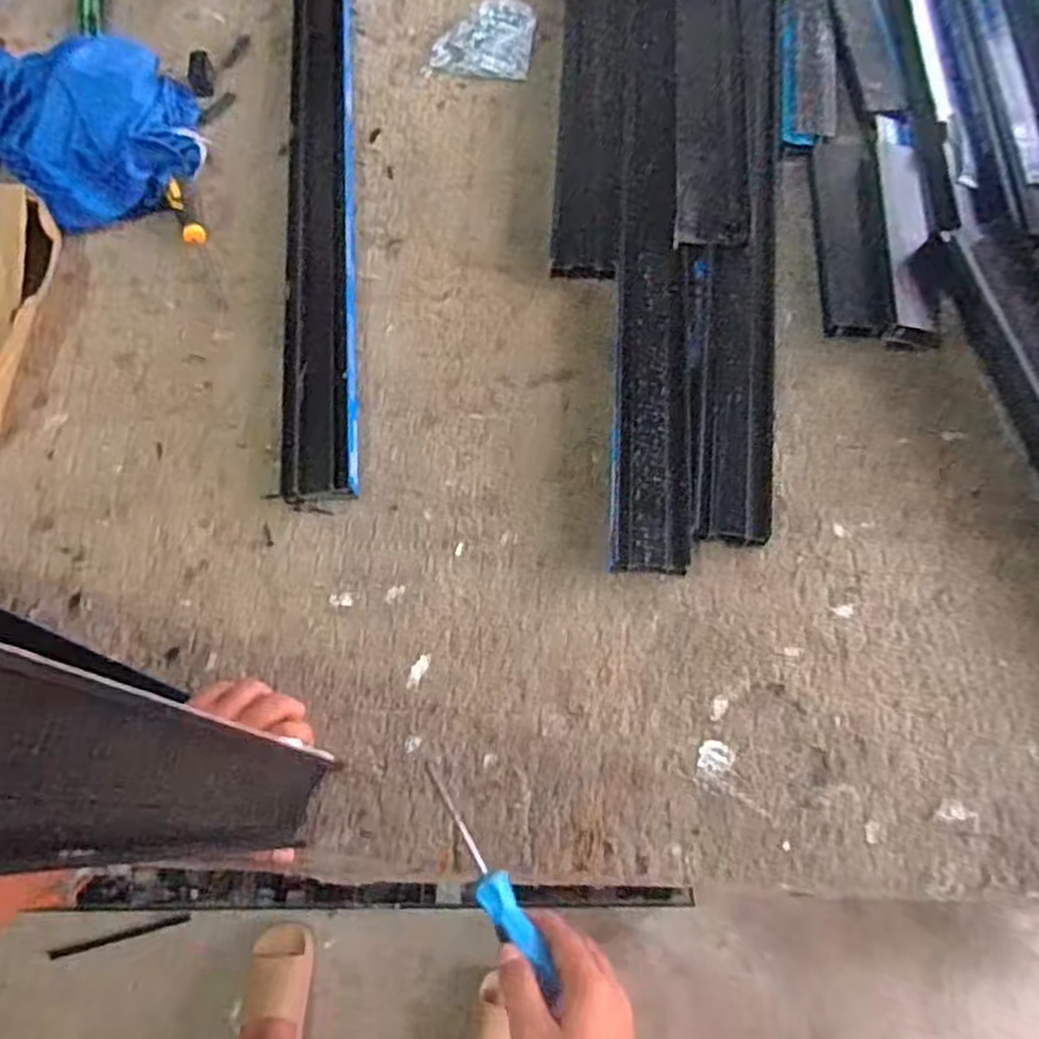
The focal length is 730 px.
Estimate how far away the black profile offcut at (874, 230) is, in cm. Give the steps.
Edge pixels: (878, 116), (899, 344)
True size across the line of sight ~ 22.7 cm
Apparent size = sqrt((899 - 878)**2 + (344 - 116)**2) = 229 px
Distance from the camera = focal length * true size / apparent size = 730 * 22.7 / 229 = 72.4 cm
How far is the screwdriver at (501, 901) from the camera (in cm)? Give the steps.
Edge pixels: (428, 769), (559, 996)
True size across the line of sight ~ 18.9 cm
Apparent size = sqrt((559 - 428)**2 + (996 - 769)**2) = 262 px
Distance from the camera = focal length * true size / apparent size = 730 * 18.9 / 262 = 52.7 cm
